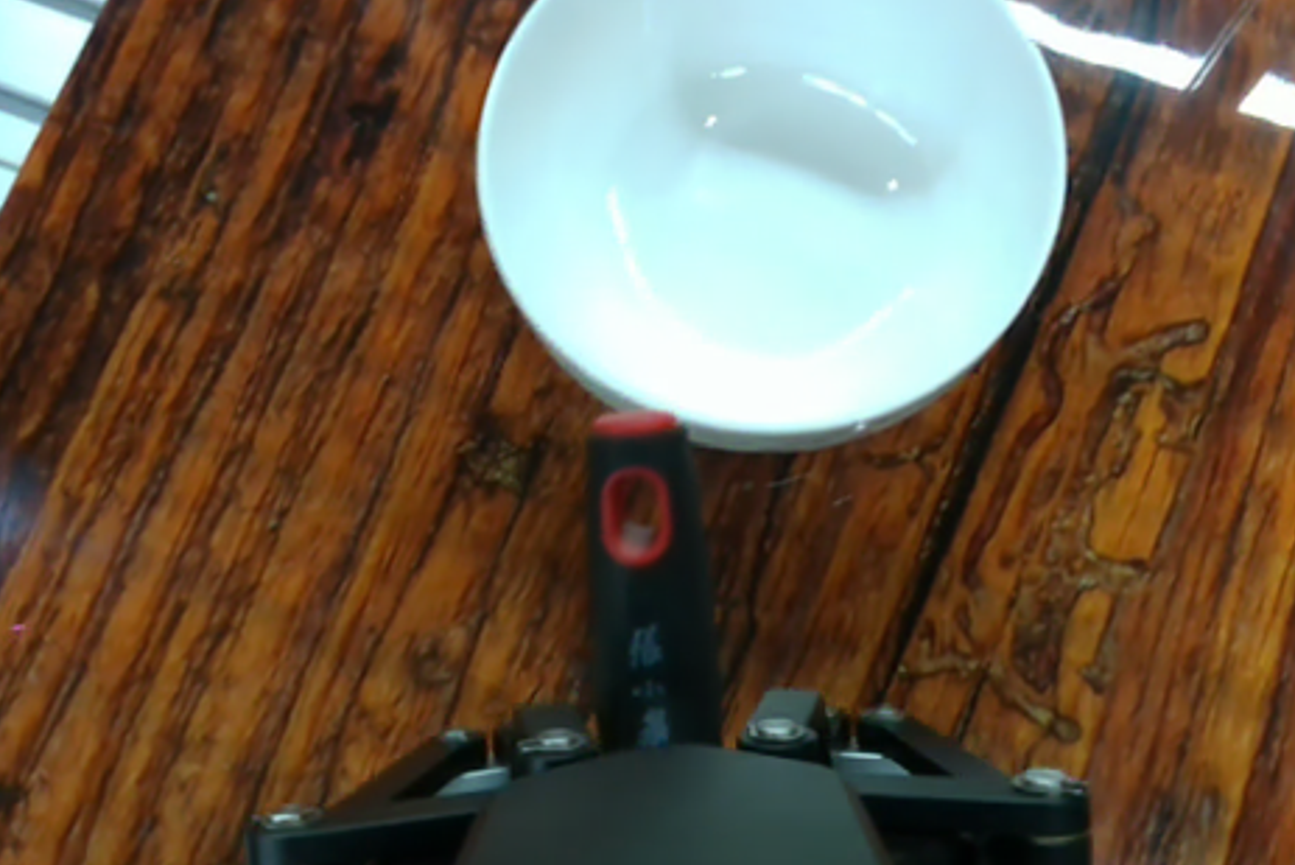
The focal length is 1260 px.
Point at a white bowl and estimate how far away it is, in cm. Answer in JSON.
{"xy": [770, 146], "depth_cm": 39.7}
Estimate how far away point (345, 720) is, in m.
0.366
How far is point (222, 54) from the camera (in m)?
0.425
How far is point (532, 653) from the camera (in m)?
0.370
